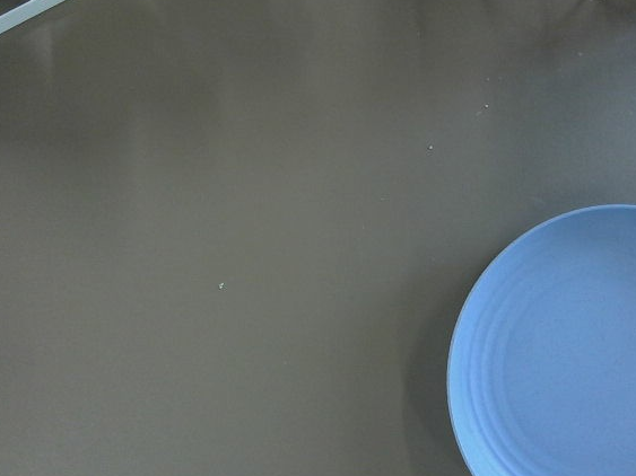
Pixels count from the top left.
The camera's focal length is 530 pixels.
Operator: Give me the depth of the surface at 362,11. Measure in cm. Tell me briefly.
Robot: The surface at 362,11 sits 37.0 cm from the camera.
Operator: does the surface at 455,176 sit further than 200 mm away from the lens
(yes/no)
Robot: Yes.
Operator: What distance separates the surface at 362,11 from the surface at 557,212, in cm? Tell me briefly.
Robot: The straight-line distance between the surface at 362,11 and the surface at 557,212 is 19.7 cm.
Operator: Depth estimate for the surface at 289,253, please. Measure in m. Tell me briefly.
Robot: In camera coordinates, the surface at 289,253 has a depth of 0.360 m.
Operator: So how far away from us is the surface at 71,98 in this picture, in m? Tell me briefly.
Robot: The estimated depth of the surface at 71,98 from the camera is 0.367 m.
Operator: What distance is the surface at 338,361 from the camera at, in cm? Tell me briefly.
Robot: The surface at 338,361 appears at a camera distance of 35.5 cm.
